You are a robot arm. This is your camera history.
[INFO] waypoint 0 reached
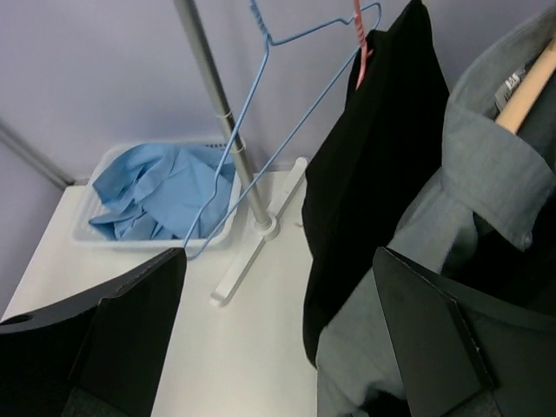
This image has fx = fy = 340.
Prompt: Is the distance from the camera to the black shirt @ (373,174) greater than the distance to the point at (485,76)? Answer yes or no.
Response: yes

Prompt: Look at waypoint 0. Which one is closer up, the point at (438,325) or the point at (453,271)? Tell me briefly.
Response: That's the point at (438,325).

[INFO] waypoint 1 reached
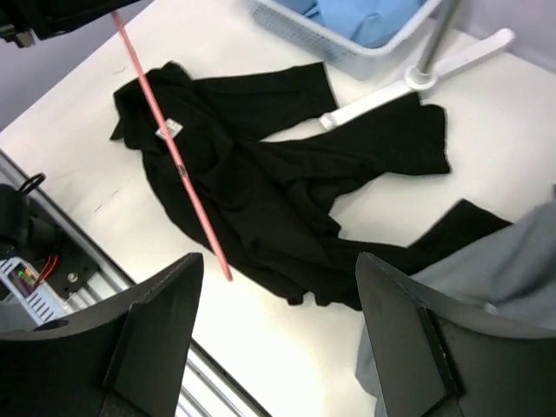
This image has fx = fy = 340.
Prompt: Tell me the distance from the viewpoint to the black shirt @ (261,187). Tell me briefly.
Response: 47.8 cm from the camera.

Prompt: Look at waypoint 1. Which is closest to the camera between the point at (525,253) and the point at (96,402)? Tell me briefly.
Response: The point at (96,402), by the look of it.

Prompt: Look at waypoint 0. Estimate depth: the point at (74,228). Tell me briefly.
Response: It's about 68.3 cm away.

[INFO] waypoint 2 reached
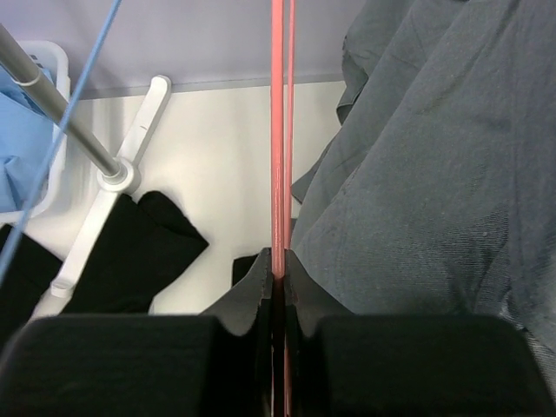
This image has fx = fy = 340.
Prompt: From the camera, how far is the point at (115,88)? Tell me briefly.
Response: Close to 58.5 cm.

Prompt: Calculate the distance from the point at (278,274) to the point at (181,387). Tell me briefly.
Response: Somewhere around 8.1 cm.

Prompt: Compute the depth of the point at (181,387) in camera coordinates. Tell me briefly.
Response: I'd say 3.0 cm.

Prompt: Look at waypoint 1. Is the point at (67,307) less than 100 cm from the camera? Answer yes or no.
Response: yes

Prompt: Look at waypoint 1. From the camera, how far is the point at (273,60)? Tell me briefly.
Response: That's 62.7 cm.

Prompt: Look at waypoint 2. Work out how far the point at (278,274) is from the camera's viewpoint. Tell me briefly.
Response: That's 11.0 cm.

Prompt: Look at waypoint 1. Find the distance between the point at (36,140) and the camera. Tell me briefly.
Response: Approximately 61.8 cm.

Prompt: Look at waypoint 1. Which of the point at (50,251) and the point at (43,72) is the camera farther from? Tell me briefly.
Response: The point at (43,72) is deeper.

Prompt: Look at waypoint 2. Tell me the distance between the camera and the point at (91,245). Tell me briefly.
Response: Somewhere near 48.5 cm.

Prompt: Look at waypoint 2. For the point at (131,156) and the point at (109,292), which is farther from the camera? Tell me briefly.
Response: The point at (131,156) is more distant.

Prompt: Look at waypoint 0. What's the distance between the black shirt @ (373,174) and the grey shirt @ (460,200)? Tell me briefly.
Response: About 12.0 cm.

